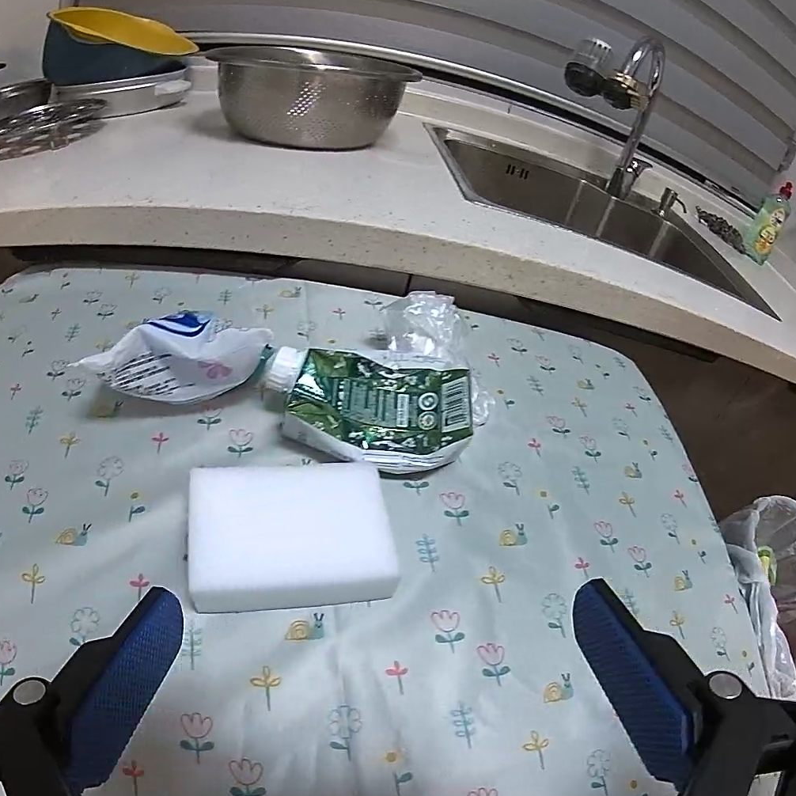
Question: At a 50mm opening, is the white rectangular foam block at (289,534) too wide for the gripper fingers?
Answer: yes

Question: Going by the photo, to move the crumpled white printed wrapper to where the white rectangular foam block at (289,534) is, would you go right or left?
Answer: right

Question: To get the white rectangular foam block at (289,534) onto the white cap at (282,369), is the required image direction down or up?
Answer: up

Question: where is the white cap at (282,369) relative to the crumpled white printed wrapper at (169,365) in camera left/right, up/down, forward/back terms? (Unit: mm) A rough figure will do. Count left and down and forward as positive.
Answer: -70, 4, 7

